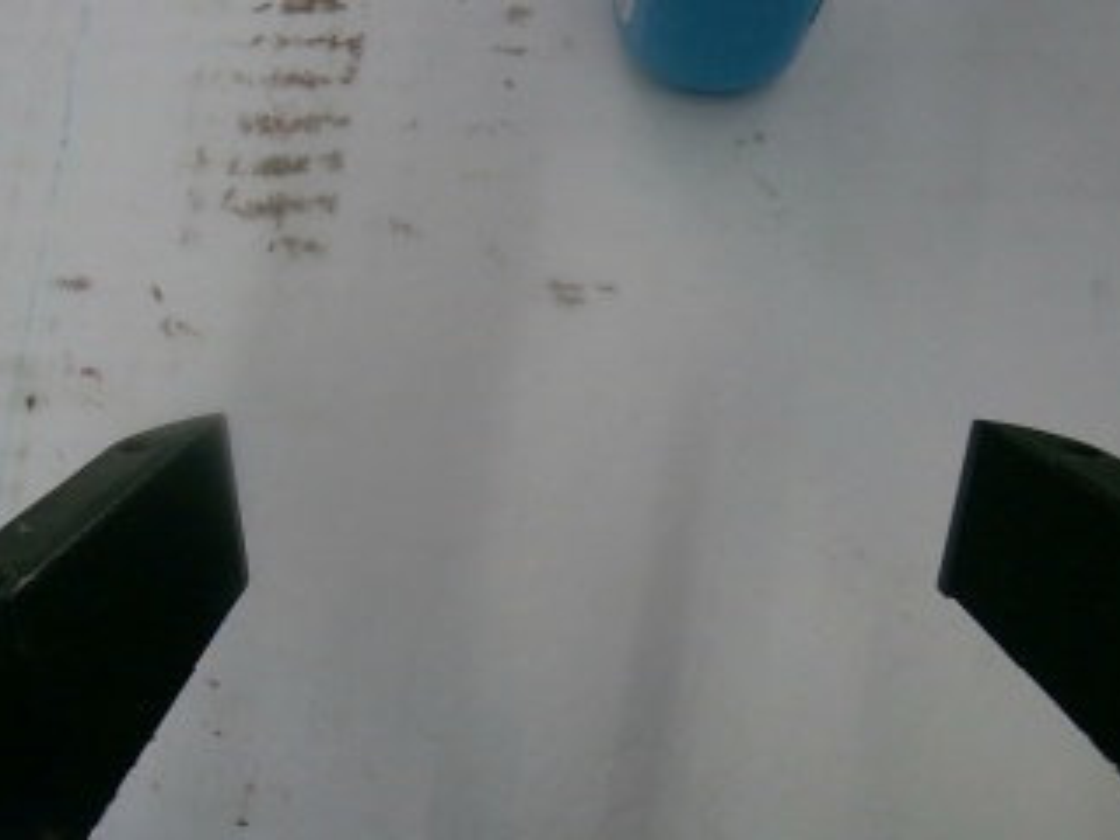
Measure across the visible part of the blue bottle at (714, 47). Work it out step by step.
Physical size ≈ 3.8 cm
Opposite edges: (628, 47), (796, 47)
Size in pixels = 796 - 628 = 168 px
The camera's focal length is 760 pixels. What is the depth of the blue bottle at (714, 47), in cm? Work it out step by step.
Depth = focal length · physical size / size in pixels = 760 · 3.8 / 168 = 17.2 cm
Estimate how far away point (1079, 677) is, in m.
0.068
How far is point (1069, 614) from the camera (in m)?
0.068
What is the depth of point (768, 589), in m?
0.174
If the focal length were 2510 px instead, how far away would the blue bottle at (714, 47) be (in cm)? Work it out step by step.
Depth = focal length · physical size / size in pixels = 2510 · 3.8 / 168 = 56.8 cm
